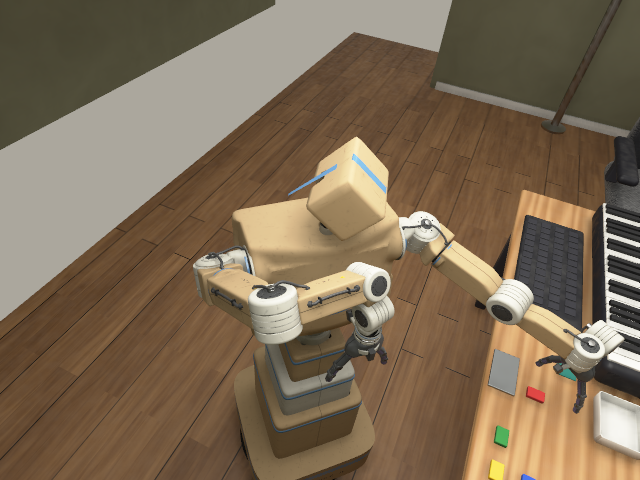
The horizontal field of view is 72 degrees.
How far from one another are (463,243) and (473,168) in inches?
36.50

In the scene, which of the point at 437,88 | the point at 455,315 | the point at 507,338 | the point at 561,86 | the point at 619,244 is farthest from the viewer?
the point at 437,88

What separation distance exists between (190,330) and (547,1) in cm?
385.9

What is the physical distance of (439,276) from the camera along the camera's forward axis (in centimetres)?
267.7

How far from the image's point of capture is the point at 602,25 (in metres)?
3.47

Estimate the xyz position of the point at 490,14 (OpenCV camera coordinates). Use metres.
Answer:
(1.528, -2.021, 3.934)

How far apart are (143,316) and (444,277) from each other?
1735 millimetres

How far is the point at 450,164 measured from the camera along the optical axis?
3563 millimetres

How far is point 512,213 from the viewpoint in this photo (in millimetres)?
3170

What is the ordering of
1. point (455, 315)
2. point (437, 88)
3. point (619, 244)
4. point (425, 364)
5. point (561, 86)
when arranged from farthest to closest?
point (437, 88), point (561, 86), point (455, 315), point (425, 364), point (619, 244)

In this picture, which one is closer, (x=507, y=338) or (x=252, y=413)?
(x=507, y=338)

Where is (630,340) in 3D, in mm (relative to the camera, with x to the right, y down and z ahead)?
(945, 306, 1336)

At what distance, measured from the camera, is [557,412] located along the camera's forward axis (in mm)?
1279

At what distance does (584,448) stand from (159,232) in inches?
94.96

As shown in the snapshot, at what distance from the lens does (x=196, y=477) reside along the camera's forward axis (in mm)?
1786

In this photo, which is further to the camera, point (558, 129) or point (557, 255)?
point (558, 129)

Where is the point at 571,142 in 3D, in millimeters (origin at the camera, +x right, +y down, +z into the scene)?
(2274, -881, 3969)

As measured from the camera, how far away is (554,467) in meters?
1.17

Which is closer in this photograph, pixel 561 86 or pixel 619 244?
pixel 619 244

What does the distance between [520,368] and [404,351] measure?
94.4 centimetres

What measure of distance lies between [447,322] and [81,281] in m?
2.05

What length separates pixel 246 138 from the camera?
3607 millimetres

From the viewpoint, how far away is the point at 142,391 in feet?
6.64
